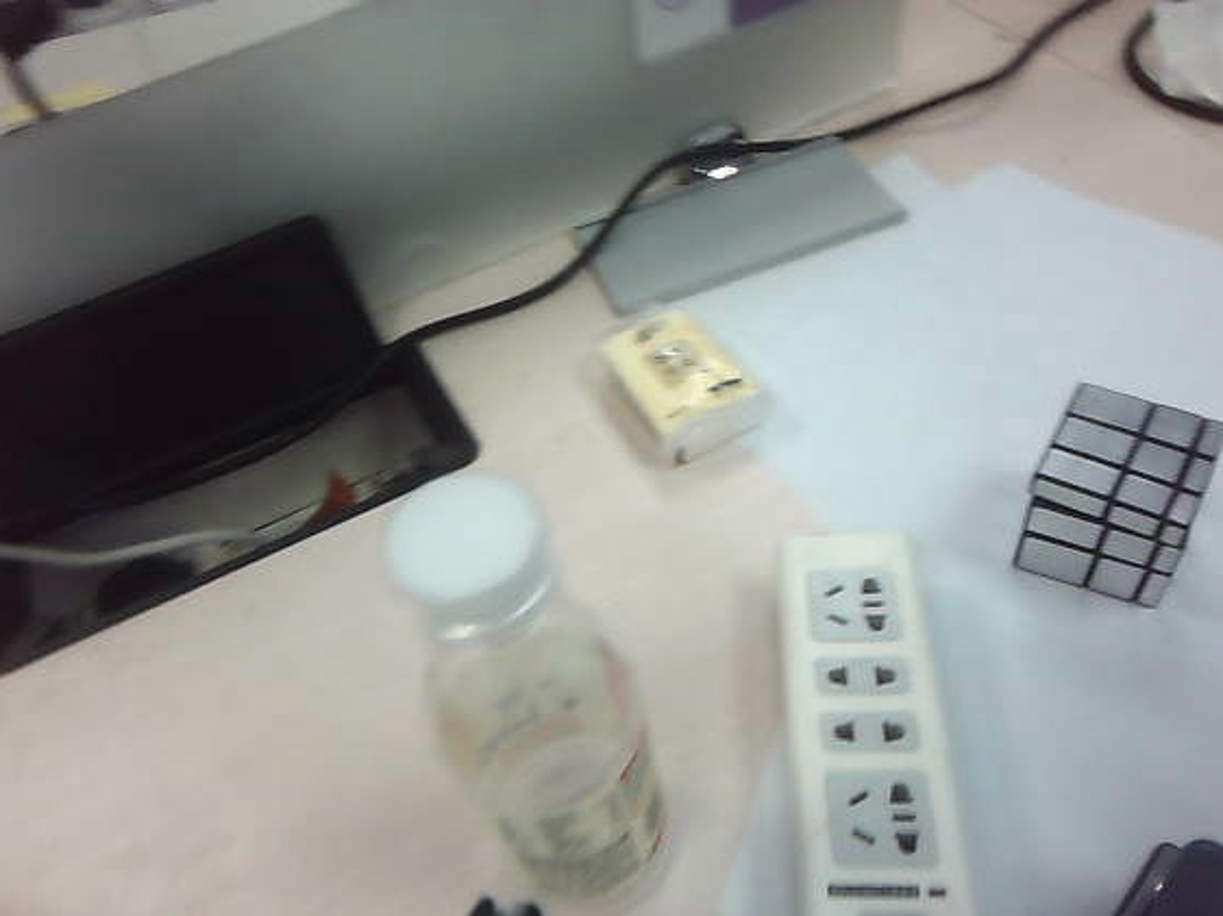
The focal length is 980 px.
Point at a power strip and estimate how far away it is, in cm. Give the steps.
Pixel: (873, 766)
Edges: (796, 799), (954, 785)
Size in pixels = √((954 - 796)² + (799 - 785)²) = 159 px
Real size ≈ 5.4 cm
Depth = focal length · real size / size in pixels = 980 · 5.4 / 159 = 33.3 cm
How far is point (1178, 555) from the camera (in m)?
0.384
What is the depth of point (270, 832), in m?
0.406
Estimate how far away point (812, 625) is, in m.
0.389
